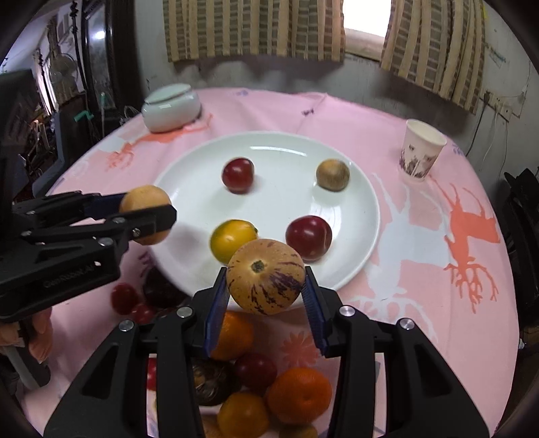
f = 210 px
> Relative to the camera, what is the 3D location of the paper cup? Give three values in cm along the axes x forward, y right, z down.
[21.2, 21.9, -10.8]
